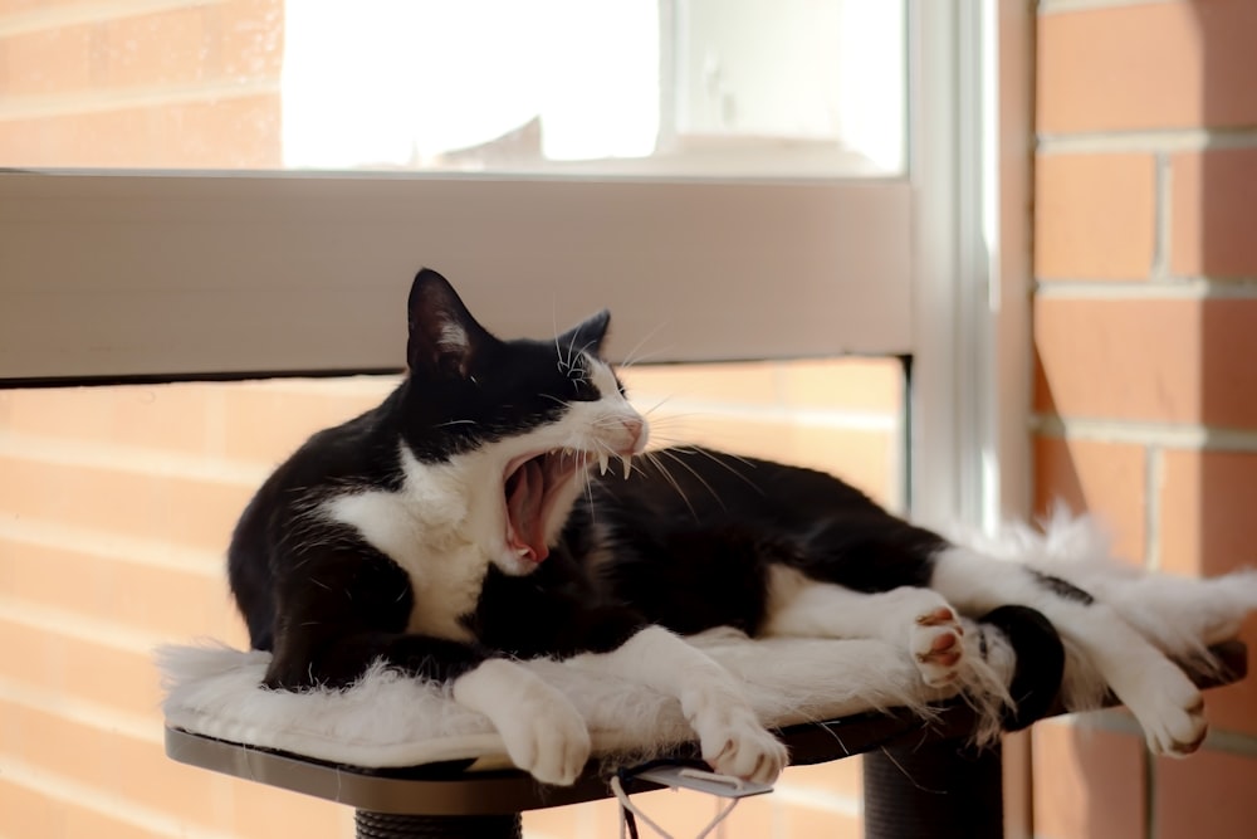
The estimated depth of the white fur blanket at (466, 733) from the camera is 1029 mm.
